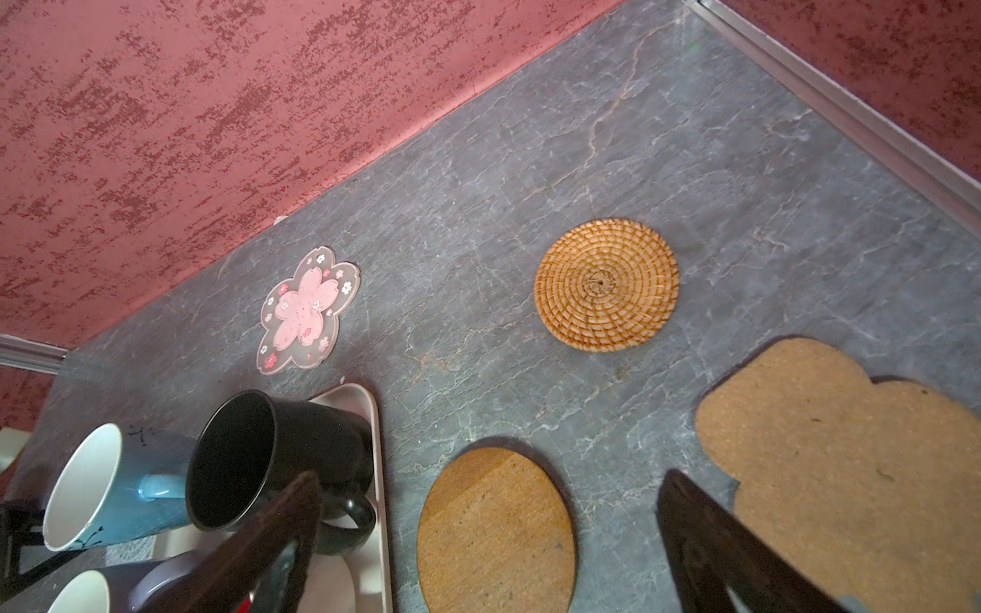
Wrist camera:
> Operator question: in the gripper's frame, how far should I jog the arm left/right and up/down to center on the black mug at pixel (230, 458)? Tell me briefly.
The gripper should go 0.189 metres left and 0.122 metres down.
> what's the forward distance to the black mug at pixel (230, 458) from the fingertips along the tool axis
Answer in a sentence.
For the fingertips to be even with the black mug, the arm must advance 0.114 metres.
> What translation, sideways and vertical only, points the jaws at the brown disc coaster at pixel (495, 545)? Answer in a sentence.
In the wrist camera view, aligning the jaws with the brown disc coaster at pixel (495, 545) takes a move of 0.006 metres right and 0.142 metres down.
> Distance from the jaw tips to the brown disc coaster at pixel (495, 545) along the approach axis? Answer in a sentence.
Counting only the direction the gripper points, the brown disc coaster at pixel (495, 545) is ahead of the jaw tips by 0.069 metres.
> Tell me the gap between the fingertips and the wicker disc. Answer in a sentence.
From the fingertips, the distance to the wicker disc comes to 0.211 metres.
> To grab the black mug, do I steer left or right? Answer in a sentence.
Compared with the jaws, the black mug is off to the left.
